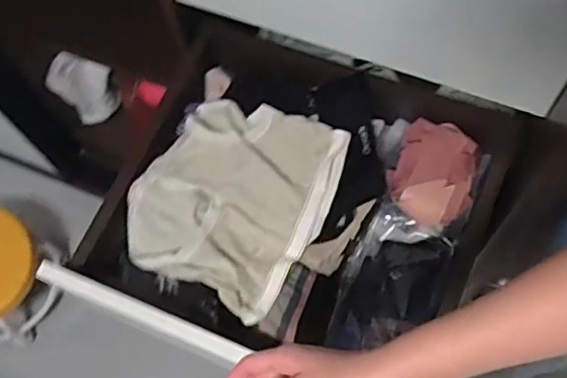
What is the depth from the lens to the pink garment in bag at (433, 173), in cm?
76.6
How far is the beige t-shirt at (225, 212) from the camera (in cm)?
74.9
